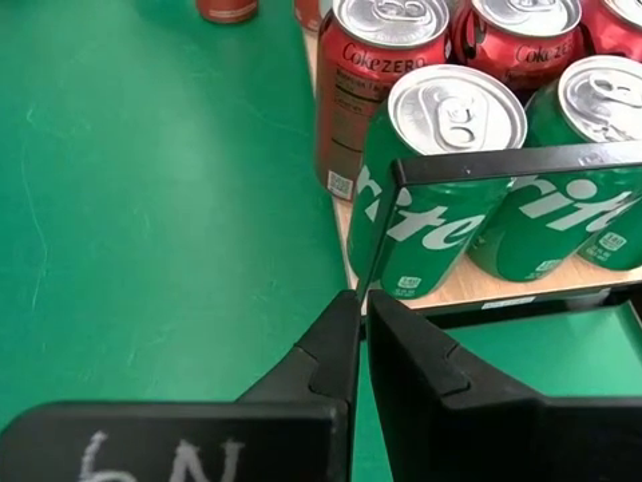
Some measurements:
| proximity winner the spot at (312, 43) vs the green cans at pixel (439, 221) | The green cans at pixel (439, 221). |
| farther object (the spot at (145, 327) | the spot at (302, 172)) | The spot at (302, 172). |
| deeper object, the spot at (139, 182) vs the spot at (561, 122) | The spot at (139, 182). |
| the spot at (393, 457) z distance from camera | 84 mm. |
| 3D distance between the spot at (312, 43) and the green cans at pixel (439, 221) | 256 mm. |
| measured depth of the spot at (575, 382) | 283 mm. |
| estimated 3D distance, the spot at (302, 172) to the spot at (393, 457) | 291 mm. |
